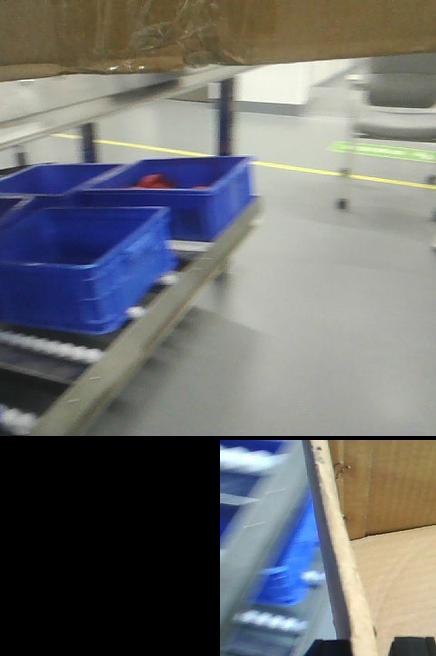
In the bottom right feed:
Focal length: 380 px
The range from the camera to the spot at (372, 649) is 86 mm.
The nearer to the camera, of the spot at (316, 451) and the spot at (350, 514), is the spot at (316, 451).
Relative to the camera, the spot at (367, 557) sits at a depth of 333 mm.
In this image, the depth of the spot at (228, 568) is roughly 366 mm.
